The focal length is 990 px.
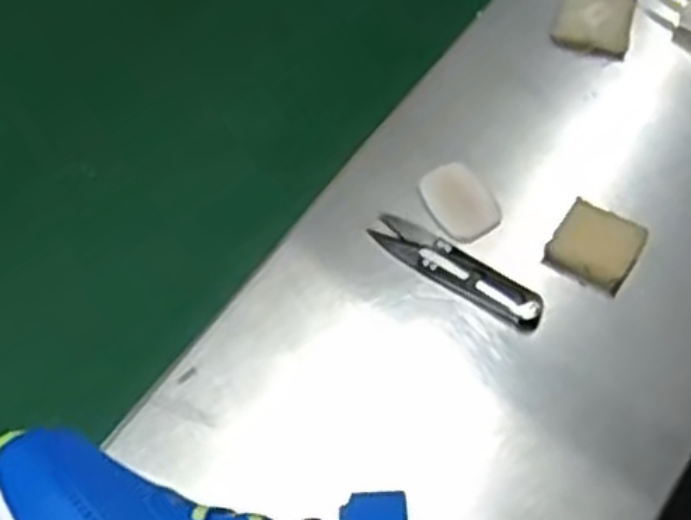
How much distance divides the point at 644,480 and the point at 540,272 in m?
0.126

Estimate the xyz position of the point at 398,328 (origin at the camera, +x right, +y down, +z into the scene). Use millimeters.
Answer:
(28, 35, 506)

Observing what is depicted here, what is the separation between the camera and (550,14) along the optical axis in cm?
62.1

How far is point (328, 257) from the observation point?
53.3 cm

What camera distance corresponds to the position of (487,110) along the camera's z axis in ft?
1.939

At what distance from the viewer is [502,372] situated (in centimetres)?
49.5

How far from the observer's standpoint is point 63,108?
0.642 metres

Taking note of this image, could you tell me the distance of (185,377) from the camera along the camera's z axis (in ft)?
1.636

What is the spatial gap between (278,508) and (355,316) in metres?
0.108

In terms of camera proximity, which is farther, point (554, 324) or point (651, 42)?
point (651, 42)

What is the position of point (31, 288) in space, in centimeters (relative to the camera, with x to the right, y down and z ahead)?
(-18.4, 1.7, 59.5)

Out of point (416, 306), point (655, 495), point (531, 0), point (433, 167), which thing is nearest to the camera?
point (655, 495)

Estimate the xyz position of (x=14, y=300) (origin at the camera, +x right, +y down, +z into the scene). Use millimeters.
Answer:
(-192, 25, 592)

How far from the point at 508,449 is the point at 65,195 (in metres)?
0.311

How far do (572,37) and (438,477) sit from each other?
29.9 centimetres

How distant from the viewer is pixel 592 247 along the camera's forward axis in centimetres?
52.3

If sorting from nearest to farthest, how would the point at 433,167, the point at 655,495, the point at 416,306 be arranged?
the point at 655,495, the point at 416,306, the point at 433,167

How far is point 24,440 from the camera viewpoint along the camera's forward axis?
35.1 centimetres

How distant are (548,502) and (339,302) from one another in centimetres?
14.8

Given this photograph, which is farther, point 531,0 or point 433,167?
point 531,0

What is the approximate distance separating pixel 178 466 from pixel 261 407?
4.9 cm

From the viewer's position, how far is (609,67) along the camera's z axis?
610 millimetres
